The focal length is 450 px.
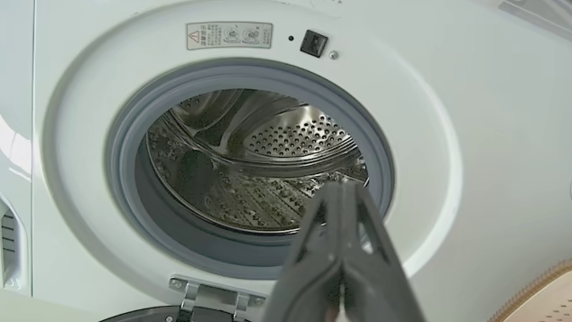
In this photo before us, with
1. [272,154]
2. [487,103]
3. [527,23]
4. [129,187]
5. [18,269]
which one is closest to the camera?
[527,23]

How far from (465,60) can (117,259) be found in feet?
1.719

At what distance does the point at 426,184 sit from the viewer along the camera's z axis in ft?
1.754

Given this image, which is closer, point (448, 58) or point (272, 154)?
point (448, 58)

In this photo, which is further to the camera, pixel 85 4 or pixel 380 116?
pixel 380 116

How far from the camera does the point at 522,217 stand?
0.539 meters

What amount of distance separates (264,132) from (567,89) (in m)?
0.593

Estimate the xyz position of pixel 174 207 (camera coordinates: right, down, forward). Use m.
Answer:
(-0.159, 0.066, 0.659)

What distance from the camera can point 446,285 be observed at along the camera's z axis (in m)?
0.623

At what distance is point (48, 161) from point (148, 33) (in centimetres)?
20.4

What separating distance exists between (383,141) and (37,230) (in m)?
0.448

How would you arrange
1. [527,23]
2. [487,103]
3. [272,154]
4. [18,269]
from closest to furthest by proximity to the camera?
1. [527,23]
2. [487,103]
3. [18,269]
4. [272,154]

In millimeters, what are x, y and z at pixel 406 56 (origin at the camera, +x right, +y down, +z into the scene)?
(115, -101, 421)

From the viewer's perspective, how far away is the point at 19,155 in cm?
52.9

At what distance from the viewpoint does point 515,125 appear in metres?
0.459

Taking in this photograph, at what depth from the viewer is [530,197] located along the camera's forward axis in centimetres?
51.8

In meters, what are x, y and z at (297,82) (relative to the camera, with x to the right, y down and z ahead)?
(0.012, -0.082, 0.467)

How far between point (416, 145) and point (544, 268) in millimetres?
291

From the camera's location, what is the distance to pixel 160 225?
615 millimetres

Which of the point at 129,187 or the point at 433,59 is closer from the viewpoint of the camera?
the point at 433,59

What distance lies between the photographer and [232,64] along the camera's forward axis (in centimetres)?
46.3

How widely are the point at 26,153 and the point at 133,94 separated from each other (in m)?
0.148

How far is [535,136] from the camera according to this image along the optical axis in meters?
0.467
